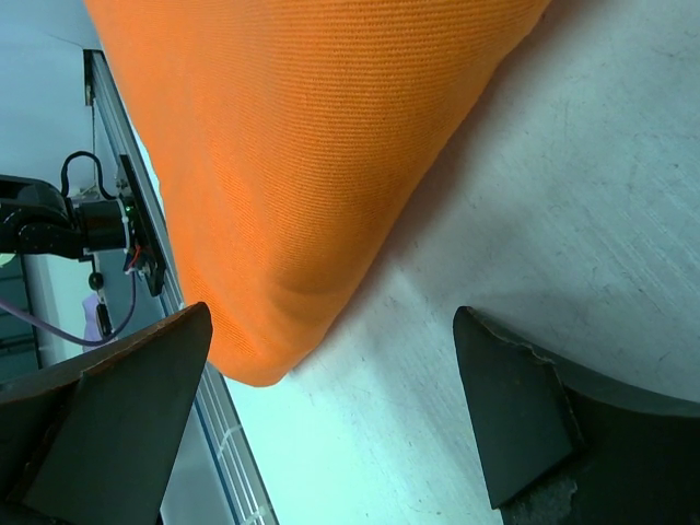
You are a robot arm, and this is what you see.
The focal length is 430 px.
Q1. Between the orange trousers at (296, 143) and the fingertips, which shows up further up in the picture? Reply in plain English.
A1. The orange trousers at (296, 143) is further up in the picture.

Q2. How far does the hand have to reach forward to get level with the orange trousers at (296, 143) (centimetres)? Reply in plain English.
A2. The forward distance from the fingertips along the approach axis to the orange trousers at (296, 143) is 2.4 centimetres.

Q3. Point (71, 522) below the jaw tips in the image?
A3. Yes.

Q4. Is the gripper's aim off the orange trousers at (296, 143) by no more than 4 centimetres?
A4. no

